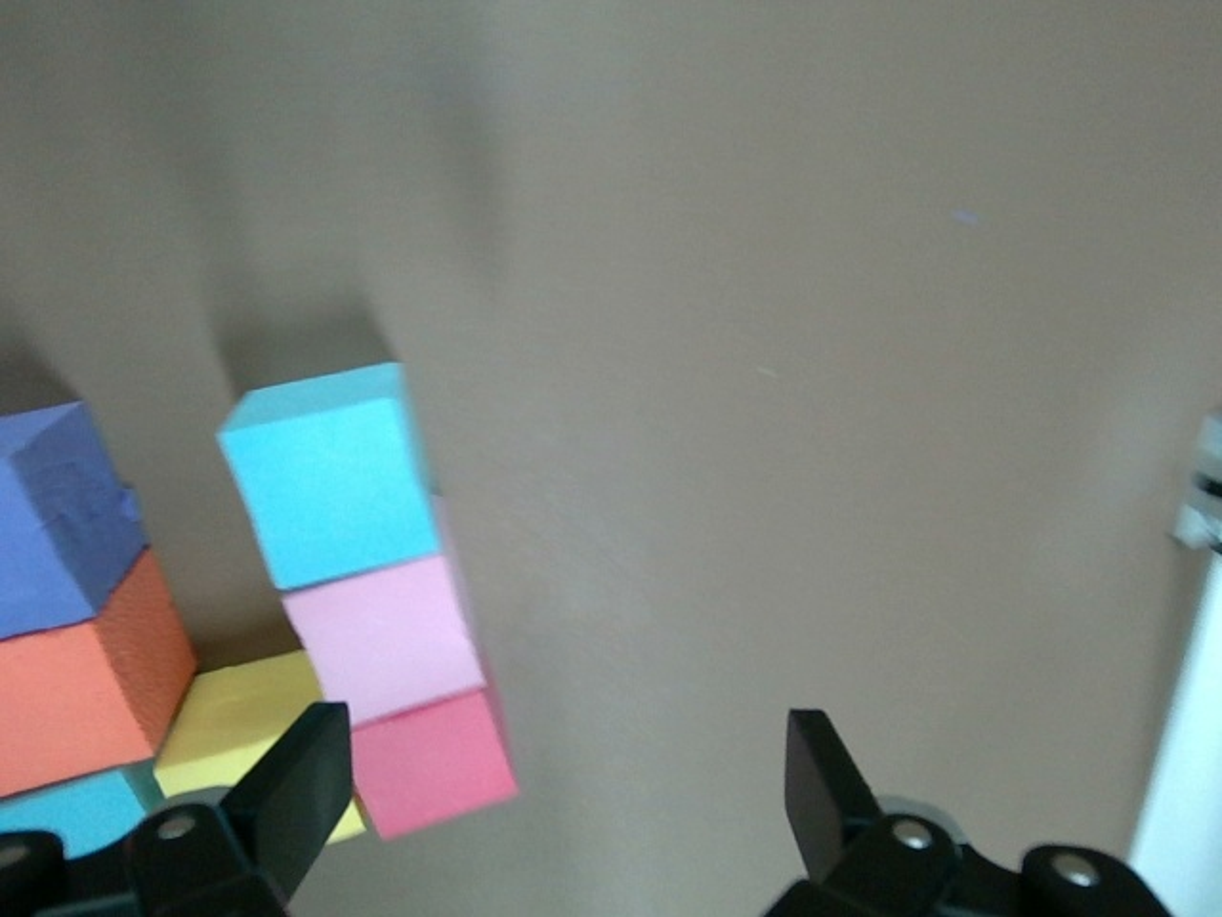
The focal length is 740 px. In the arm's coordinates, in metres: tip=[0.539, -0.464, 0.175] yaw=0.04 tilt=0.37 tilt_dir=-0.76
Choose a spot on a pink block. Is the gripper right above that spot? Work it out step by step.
Pink block: at (384, 635)
Going straight down, the gripper lands at: (486, 472)
Gap right in the picture ~ -0.047 m
Gap up in the picture ~ -0.037 m
Picture right, in the arm's axes = (cos(yaw), sin(yaw)) = (cos(0.04), sin(0.04)) = (0.999, 0.040)
Picture up, in the arm's axes = (-sin(yaw), cos(yaw)) = (-0.040, 0.999)
Move = gap right * picture right + gap up * picture up = -0.047 * (0.999, 0.040) + (-0.037) * (-0.040, 0.999) = (-0.045, -0.039) m
Target = tip + move = (0.539, -0.464) + (-0.045, -0.039) = (0.494, -0.503) m
Distance to move = sqrt((-0.045)**2 + (-0.039)**2) = 0.060 m
Lined up (within 0.02 m)? 0.060 >= 0.02, so no
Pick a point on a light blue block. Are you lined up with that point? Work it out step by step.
Light blue block: at (325, 453)
Going straight down, the gripper lands at: (486, 472)
Gap right in the picture ~ -0.058 m
Gap up in the picture ~ 0.035 m
Picture right, in the arm's axes = (cos(yaw), sin(yaw)) = (cos(0.04), sin(0.04)) = (0.999, 0.040)
Picture up, in the arm's axes = (-sin(yaw), cos(yaw)) = (-0.040, 0.999)
Move = gap right * picture right + gap up * picture up = -0.058 * (0.999, 0.040) + 0.035 * (-0.040, 0.999) = (-0.059, 0.033) m
Target = tip + move = (0.539, -0.464) + (-0.059, 0.033) = (0.480, -0.431) m
Distance to move = sqrt((-0.059)**2 + 0.033**2) = 0.068 m
Lined up (within 0.02 m)? 0.068 >= 0.02, so no
